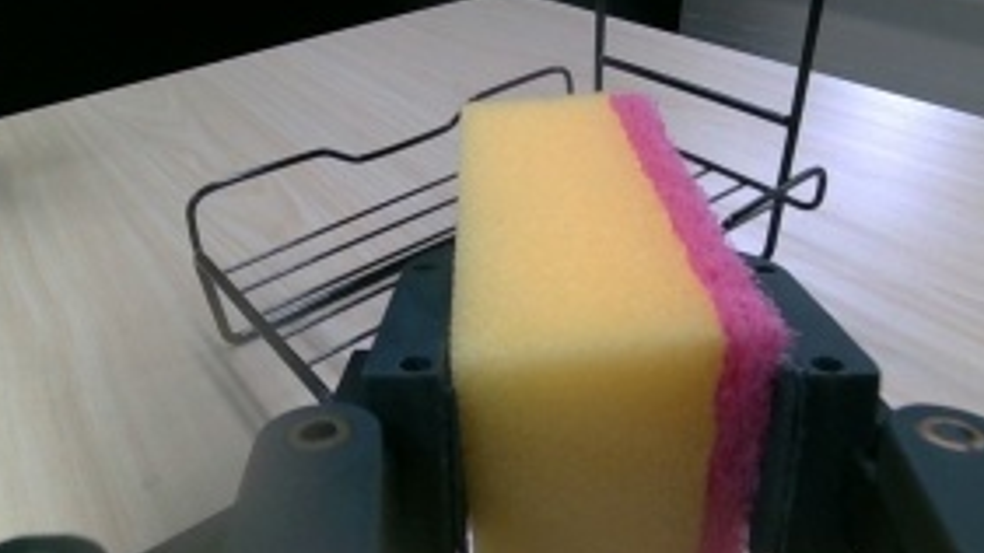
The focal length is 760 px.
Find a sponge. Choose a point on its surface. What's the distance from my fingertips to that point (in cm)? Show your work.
Where the fingertips would meet: pixel (580, 306), depth ≈ 11.2 cm
Sponge: pixel (618, 327), depth ≈ 7.3 cm
Forward = object depth - fingertip depth = 7.3 - 11.2 = -3.9 cm
Right of the fingertips ≈ 0.1 cm
Down from the fingertips ≈ 0.0 cm
Distance = sqrt(forward^2 + right^2 + down^2) = sqrt((-3.9)^2 + 0.1^2 + 0.0^2) = 3.9 cm
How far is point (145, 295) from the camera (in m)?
0.322
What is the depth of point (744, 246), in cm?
32.7
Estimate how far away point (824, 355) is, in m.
0.074
